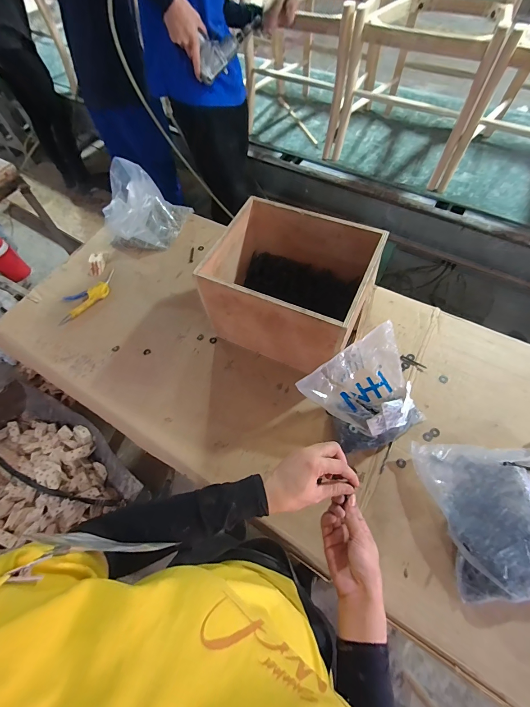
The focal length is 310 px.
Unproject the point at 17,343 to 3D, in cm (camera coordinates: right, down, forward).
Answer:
(-65.7, -2.7, 81.2)

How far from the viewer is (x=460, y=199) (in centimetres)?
121.8

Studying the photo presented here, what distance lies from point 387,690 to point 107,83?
1.820m

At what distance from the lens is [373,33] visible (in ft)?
3.415

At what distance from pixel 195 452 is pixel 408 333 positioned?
23.29 inches

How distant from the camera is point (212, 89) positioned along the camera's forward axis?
37.69 inches

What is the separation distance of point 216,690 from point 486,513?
20.84 inches

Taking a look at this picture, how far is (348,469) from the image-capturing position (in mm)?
431

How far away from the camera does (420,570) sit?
534mm

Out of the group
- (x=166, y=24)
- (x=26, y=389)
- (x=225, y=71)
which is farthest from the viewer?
(x=26, y=389)

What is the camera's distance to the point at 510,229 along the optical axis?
113.1 centimetres

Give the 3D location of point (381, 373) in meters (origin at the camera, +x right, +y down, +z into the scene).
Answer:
(0.224, 0.038, 0.585)

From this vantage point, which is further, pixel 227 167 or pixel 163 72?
pixel 227 167

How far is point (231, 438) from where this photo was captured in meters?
0.674

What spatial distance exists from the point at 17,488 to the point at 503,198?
2398mm

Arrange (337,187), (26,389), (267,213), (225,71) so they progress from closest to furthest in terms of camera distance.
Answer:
(267,213)
(225,71)
(337,187)
(26,389)

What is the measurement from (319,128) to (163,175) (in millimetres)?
804

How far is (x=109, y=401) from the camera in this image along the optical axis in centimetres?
73.5

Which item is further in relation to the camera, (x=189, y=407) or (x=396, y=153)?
(x=396, y=153)

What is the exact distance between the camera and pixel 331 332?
1.783 ft

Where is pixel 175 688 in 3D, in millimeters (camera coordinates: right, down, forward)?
(-52, 193, 176)

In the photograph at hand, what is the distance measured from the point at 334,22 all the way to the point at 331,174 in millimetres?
463

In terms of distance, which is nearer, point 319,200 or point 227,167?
point 227,167
